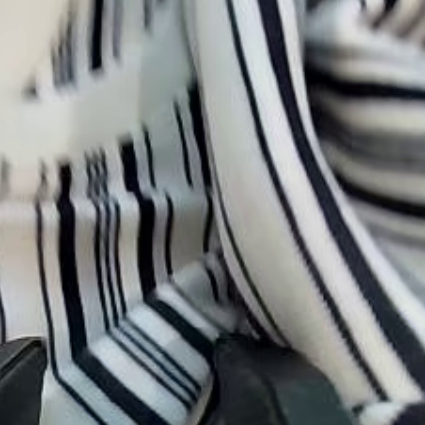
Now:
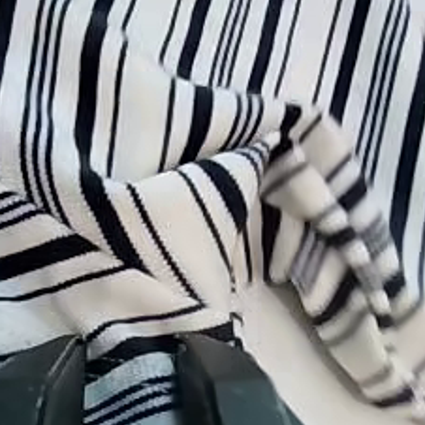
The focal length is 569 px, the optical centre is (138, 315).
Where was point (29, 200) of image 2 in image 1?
moved
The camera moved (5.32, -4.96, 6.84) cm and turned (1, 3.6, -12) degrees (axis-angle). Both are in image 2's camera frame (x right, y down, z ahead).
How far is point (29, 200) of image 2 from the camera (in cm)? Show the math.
In image 1: it moved, so can't triangulate
Depth ≈ 11.0 cm
